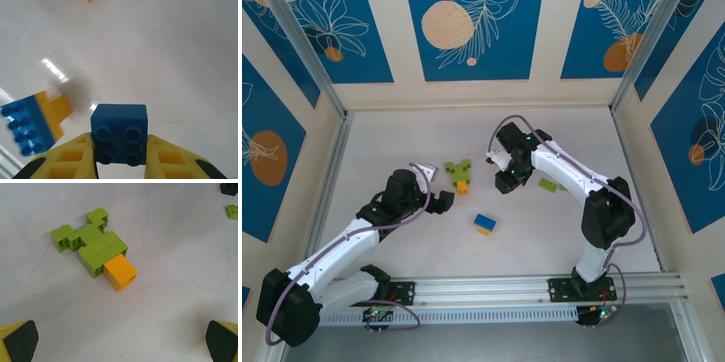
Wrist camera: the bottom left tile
I can touch the small black brick @ (230, 185) with my fingertips by moving 24.4 centimeters to the right, 6.2 centimeters up and 35.6 centimeters forward.
